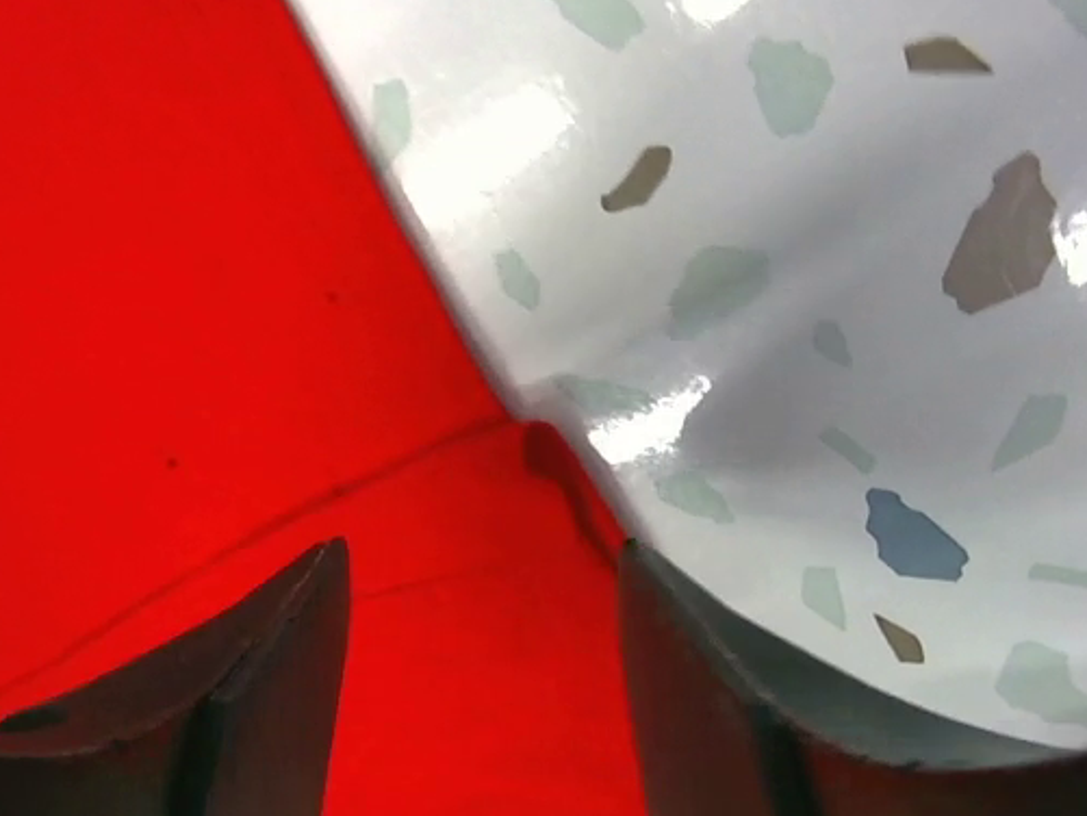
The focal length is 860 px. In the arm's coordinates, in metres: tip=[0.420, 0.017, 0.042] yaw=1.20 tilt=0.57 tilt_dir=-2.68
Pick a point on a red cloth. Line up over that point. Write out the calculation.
Red cloth: at (116, 337)
Spot straight below the gripper: (547, 477)
Offset right in the picture ≈ -0.109 m
Offset up in the picture ≈ 0.016 m
Picture right, in the arm's axes = (cos(yaw), sin(yaw)) = (cos(1.20), sin(1.20)) = (0.362, 0.932)
Picture up, in the arm's axes = (-sin(yaw), cos(yaw)) = (-0.932, 0.362)
Move = offset right × picture right + offset up × picture up = -0.109 × (0.362, 0.932) + 0.016 × (-0.932, 0.362) = (-0.054, -0.096) m
Target = tip + move = (0.420, 0.017) + (-0.054, -0.096) = (0.366, -0.079) m
Length of the move = √((-0.054)² + (-0.096)²) = 0.110 m
Lined up before the move (within 0.02 m)? 0.110 ≥ 0.02, so no
